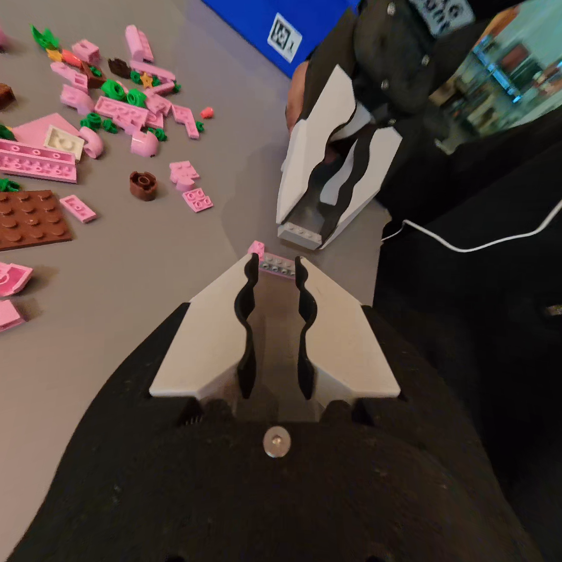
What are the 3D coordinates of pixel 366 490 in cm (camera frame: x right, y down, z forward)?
(1.6, 3.9, 4.4)

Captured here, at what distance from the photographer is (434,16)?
14.9 cm

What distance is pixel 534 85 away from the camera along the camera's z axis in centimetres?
352.9

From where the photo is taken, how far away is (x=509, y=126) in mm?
3778

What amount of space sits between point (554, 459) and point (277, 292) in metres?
0.179

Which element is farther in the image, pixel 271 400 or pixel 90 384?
pixel 271 400

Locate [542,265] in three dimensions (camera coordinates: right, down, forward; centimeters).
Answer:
(19.5, -1.2, 17.5)

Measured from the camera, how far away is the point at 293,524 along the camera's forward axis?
0.040 m

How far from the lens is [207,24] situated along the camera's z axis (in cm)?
29.4

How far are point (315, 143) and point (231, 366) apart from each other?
143 millimetres

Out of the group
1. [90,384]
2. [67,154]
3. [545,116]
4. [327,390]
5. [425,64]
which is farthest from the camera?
[545,116]

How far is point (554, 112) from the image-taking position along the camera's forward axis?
23.4 centimetres

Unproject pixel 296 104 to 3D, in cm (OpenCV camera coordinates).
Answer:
(1.2, -13.0, 17.4)

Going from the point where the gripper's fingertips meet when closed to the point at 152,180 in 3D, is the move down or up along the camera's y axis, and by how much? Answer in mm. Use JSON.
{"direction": "up", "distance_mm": 53}

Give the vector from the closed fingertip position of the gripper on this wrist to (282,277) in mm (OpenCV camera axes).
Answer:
(1, 11, 39)

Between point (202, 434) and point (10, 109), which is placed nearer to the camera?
point (202, 434)

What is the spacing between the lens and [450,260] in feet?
0.744

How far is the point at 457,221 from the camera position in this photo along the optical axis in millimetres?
236

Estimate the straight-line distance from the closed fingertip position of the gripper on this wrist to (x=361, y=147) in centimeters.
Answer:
10.4

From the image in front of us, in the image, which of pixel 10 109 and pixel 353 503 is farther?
pixel 10 109

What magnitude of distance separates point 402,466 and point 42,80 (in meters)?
0.275

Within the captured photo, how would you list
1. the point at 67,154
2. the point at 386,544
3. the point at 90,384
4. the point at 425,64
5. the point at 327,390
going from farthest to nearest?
the point at 425,64, the point at 67,154, the point at 90,384, the point at 327,390, the point at 386,544

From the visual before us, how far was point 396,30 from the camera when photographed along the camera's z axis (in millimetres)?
153

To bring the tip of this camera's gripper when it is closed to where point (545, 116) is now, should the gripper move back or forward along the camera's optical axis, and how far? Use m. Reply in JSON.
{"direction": "forward", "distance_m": 0.084}

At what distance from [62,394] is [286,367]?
116 millimetres

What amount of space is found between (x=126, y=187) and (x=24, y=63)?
0.107 metres

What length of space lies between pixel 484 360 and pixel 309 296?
0.162 m
